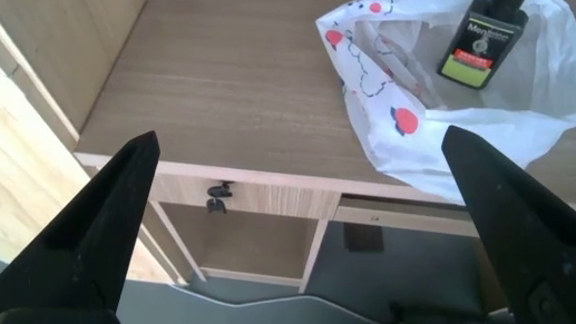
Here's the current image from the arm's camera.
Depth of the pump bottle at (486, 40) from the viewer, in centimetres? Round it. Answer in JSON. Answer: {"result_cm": 44}
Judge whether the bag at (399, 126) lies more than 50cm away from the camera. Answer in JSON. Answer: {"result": false}
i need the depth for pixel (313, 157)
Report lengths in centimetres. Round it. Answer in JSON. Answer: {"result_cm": 43}
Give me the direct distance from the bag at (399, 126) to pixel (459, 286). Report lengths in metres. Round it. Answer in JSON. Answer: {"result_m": 0.90}
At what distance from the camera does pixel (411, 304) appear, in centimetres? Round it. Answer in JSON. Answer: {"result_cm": 104}
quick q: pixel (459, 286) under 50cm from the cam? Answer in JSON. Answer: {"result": false}
